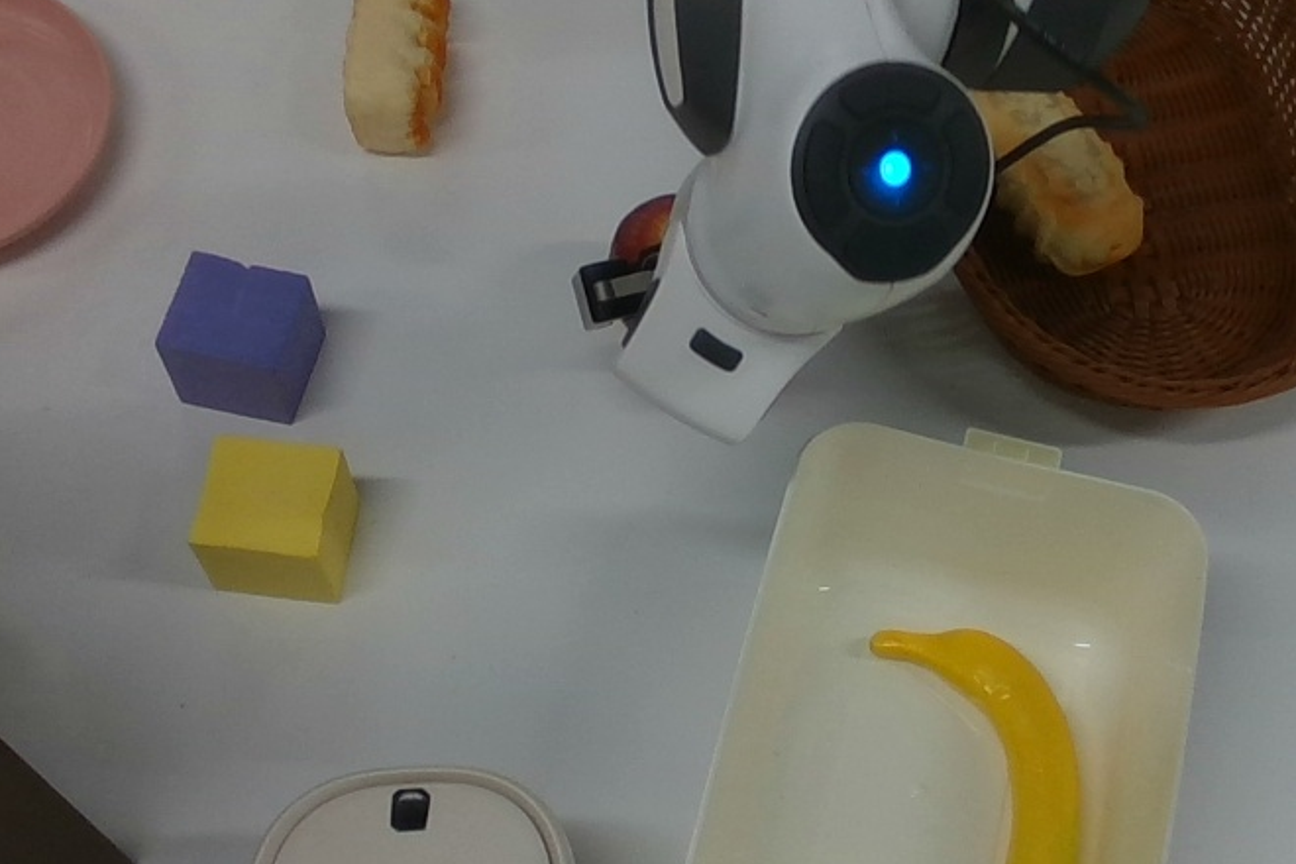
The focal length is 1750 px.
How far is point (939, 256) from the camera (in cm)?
58.1
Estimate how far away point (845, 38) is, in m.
0.57
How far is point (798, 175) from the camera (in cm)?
56.4
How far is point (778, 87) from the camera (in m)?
0.57
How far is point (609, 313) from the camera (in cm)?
80.2
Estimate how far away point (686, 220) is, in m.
0.69
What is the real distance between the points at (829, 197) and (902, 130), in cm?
3.2
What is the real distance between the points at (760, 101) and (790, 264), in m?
0.06
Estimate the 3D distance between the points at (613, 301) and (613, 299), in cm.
0.1
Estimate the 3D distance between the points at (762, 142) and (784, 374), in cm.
14.6
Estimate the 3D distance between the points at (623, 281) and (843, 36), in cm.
25.2
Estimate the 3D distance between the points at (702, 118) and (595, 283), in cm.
19.0
